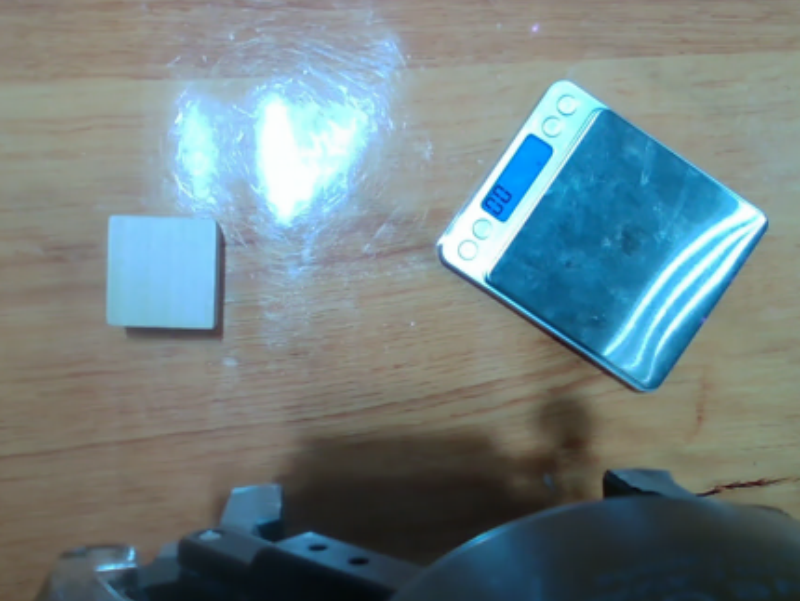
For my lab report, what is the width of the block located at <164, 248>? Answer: The block located at <164, 248> has a width of 2.0 inches.
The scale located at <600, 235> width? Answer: Width-wise, the scale located at <600, 235> comes in at 4.9 inches.
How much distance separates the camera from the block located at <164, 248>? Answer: Relative to the camera, the block located at <164, 248> sits at a depth of 14.9 inches.
